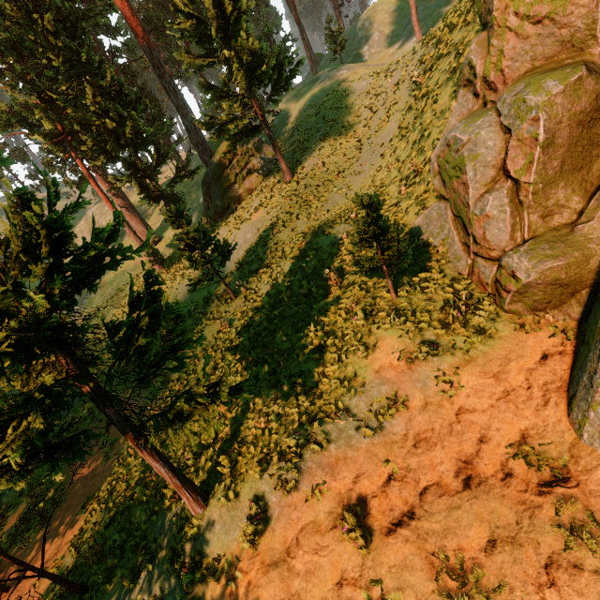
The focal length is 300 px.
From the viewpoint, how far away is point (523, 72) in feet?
26.4

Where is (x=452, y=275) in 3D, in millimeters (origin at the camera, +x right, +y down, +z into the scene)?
(5150, -840, 10141)

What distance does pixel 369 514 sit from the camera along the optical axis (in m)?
6.60

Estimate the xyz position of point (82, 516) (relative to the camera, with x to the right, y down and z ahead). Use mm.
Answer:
(-9908, 9865, 13695)

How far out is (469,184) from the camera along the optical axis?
28.6 ft

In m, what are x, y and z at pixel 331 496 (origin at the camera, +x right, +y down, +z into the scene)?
(0.76, 4.78, 7.30)

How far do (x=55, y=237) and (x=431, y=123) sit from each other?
584 inches

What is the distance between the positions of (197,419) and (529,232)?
509 inches

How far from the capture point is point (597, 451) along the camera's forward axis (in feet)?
18.3

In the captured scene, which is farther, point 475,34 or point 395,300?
point 475,34

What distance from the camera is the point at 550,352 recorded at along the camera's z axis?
726 centimetres

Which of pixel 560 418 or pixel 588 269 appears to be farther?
pixel 588 269

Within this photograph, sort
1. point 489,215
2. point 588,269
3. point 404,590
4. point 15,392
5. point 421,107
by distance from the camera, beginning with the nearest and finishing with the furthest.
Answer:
point 404,590
point 588,269
point 489,215
point 421,107
point 15,392

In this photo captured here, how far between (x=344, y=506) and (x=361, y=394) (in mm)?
2685

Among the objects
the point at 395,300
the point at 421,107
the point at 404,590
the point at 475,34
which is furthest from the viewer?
the point at 421,107

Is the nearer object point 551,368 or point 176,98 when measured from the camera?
point 551,368

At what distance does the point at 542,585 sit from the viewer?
15.5ft

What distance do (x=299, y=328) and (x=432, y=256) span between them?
5.64 m

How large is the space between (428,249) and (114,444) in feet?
62.4

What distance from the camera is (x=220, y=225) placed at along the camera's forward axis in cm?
2997

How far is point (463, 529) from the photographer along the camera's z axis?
567 cm

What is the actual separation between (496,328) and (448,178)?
16.8ft

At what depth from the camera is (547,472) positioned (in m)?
5.79
